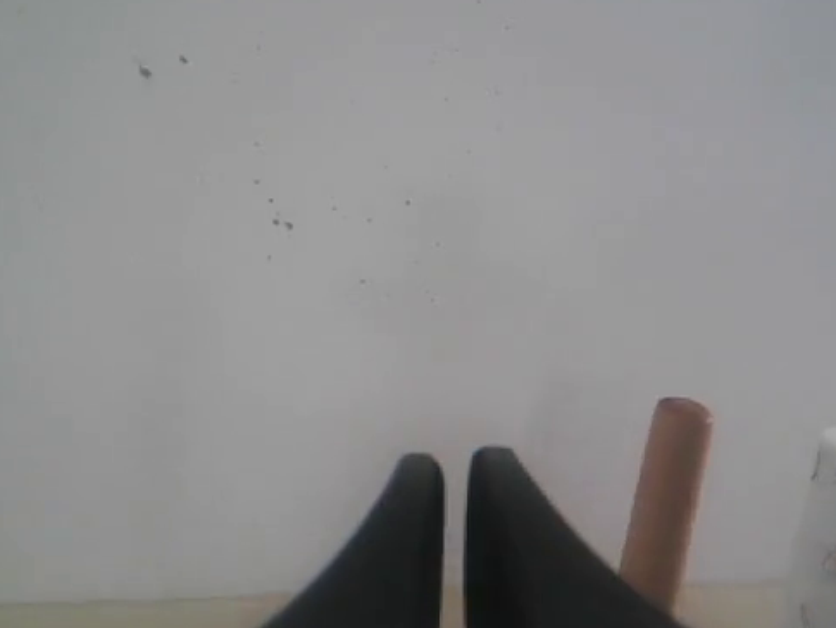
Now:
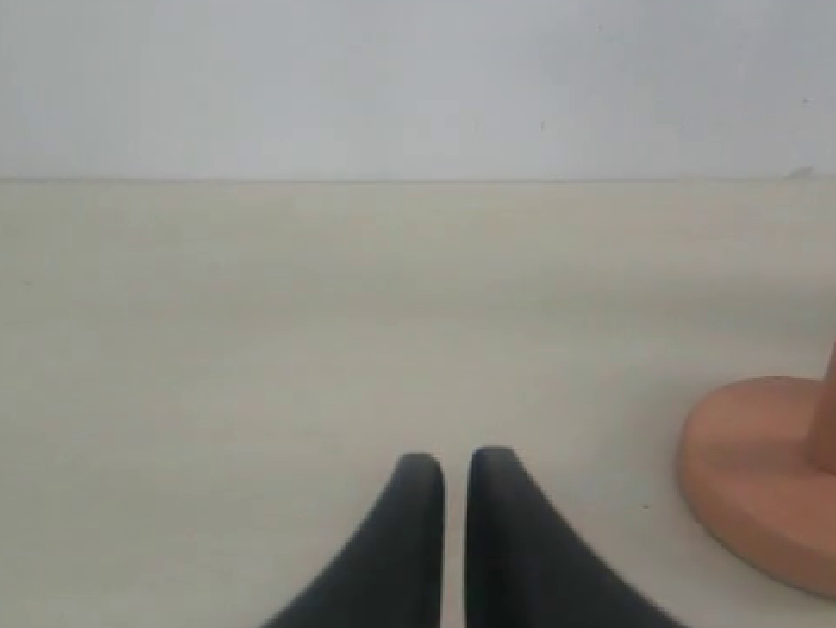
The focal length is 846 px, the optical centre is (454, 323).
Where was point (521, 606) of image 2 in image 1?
on the gripper
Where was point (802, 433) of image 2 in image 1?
out of view
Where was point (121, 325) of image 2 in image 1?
out of view
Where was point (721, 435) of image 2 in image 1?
out of view
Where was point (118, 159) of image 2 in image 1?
out of view
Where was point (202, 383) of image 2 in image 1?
out of view
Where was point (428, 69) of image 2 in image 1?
[220, 501]
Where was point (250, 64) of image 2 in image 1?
[42, 499]
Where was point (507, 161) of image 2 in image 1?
[291, 577]
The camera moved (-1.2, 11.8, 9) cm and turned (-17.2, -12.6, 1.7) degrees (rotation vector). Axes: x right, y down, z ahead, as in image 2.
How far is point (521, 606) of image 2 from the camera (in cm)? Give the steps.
Match in image 1: it moves with the camera, so can't triangulate
Depth by eye ≈ 7.7 cm
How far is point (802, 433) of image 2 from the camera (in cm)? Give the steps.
Match in image 1: out of view, so can't triangulate
Depth by eye ≈ 38.5 cm
